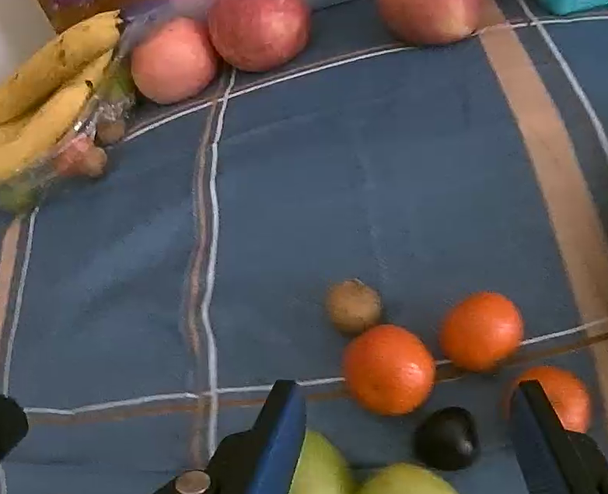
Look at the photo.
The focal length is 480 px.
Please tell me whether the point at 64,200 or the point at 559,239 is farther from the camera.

the point at 64,200

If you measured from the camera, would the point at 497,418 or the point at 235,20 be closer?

the point at 497,418

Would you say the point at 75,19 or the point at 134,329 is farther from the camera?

the point at 75,19

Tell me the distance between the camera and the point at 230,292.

approx. 27.1 cm

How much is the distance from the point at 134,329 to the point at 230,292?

approx. 7.3 cm

